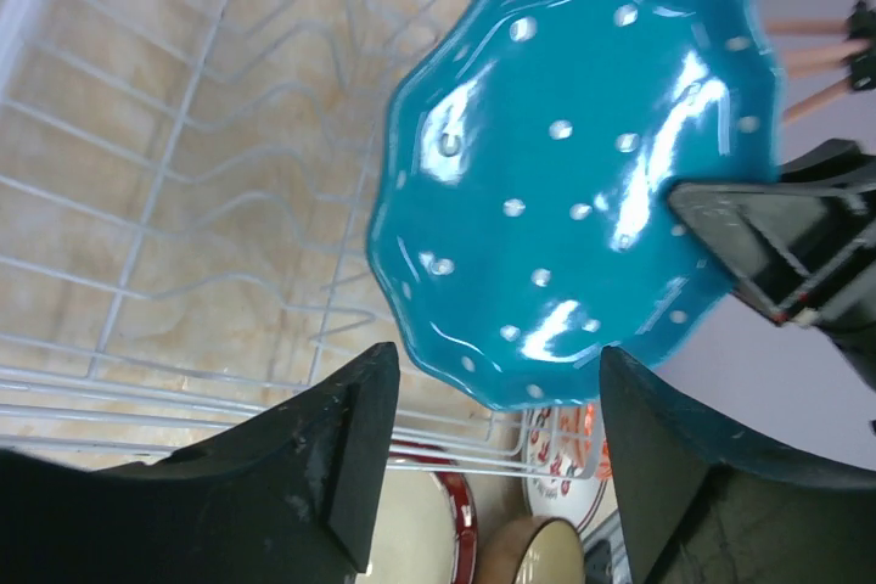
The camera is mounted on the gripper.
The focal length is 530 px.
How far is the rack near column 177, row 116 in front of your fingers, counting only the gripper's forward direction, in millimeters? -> 172 millimeters.
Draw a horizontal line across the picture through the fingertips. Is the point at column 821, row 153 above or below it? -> Above.
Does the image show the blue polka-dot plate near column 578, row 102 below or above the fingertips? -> Above.
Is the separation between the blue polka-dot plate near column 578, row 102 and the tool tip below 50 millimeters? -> No.
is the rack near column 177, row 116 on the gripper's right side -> No.
